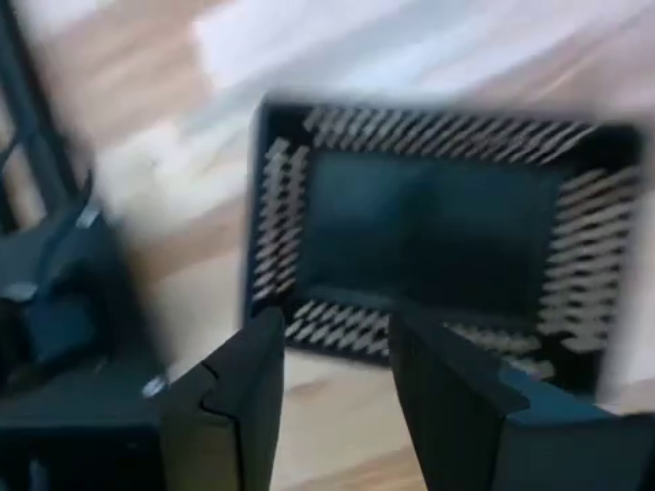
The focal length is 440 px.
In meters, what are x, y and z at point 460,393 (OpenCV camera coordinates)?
(0.021, 0.023, 0.071)

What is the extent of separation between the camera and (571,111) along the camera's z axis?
222 millimetres

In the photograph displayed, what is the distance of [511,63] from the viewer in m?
0.225

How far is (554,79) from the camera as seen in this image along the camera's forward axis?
0.222 m

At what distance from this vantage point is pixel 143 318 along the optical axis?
0.251 metres

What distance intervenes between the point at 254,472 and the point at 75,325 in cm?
18.9

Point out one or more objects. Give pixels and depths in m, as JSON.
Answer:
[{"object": "black basket", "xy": [441, 239], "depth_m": 0.238}]

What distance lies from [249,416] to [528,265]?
0.663 ft

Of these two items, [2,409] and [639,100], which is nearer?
[2,409]

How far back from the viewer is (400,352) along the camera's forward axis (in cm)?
9.7

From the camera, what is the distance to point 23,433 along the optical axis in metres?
0.033

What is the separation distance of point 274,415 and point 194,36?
0.234m

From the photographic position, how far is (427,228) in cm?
23.9

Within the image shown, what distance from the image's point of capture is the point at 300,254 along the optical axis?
9.81 inches

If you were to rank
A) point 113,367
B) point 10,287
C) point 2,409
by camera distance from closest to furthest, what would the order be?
point 2,409 → point 10,287 → point 113,367

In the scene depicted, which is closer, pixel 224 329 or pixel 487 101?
pixel 487 101

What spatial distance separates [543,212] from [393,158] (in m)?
0.079

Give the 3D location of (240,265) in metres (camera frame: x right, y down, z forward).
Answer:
(-0.052, 0.012, 0.261)
